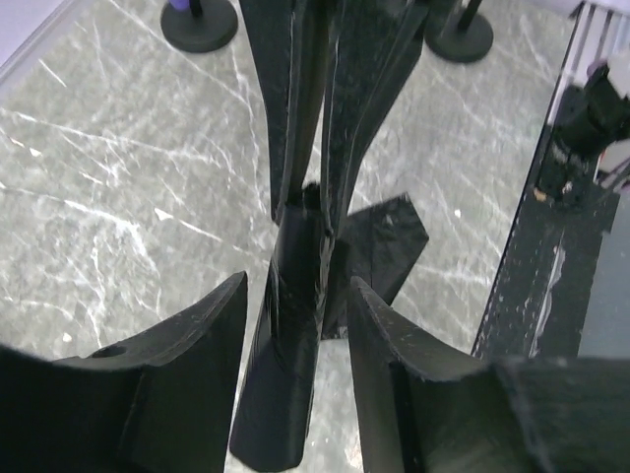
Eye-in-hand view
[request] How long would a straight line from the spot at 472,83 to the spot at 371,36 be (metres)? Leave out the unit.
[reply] 0.577
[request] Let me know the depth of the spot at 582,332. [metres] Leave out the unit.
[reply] 0.470
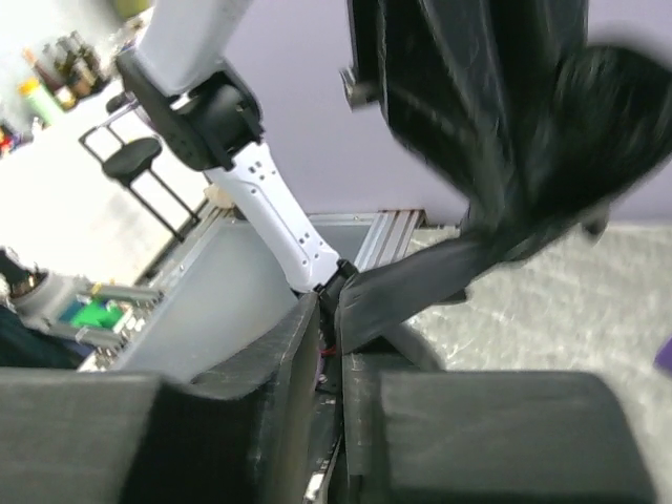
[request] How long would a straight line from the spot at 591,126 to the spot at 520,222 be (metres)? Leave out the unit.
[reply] 0.037
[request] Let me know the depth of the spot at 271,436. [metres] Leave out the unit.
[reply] 0.064
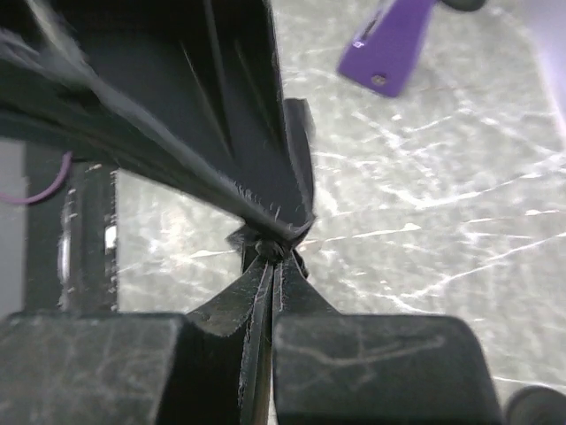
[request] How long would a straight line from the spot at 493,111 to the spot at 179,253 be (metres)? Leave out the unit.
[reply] 0.543
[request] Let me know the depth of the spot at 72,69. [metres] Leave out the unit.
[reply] 0.066
